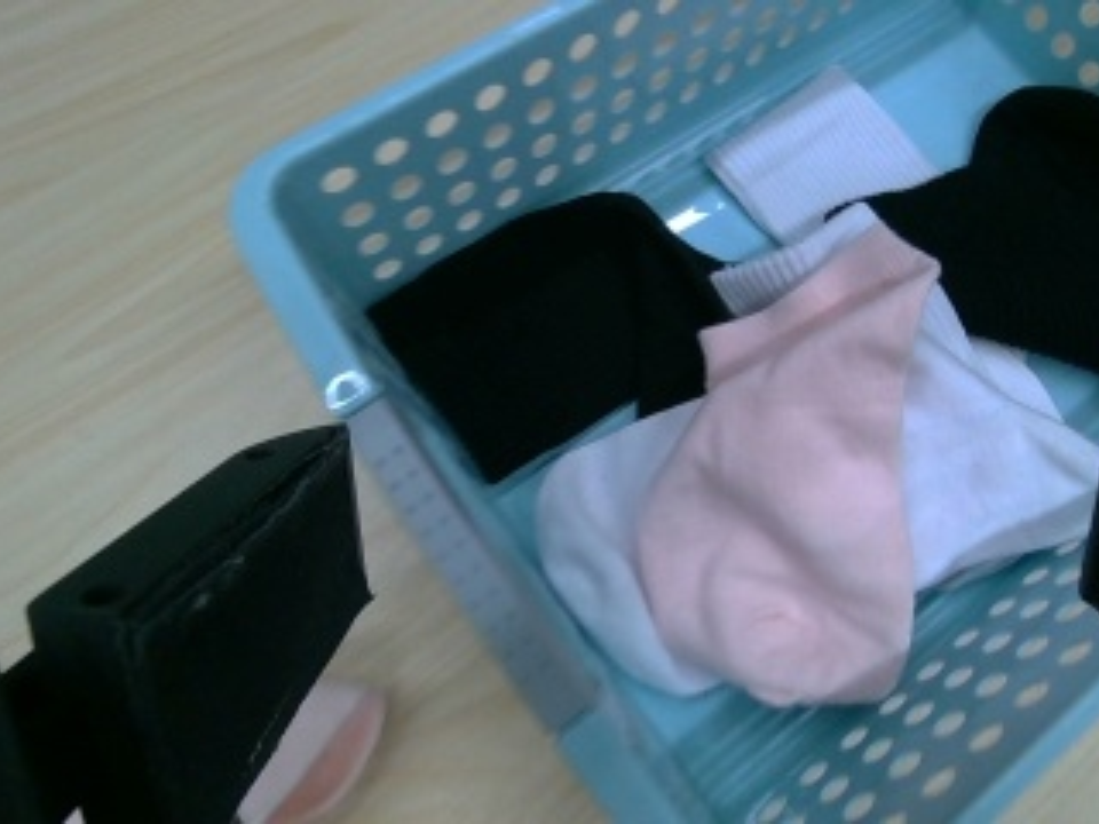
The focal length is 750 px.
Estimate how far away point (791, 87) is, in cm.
28.3
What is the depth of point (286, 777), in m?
0.210
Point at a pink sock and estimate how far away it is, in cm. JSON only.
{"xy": [771, 523], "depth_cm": 20.8}
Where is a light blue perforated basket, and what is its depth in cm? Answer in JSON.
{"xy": [588, 104], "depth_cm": 22.7}
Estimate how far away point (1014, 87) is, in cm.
29.6
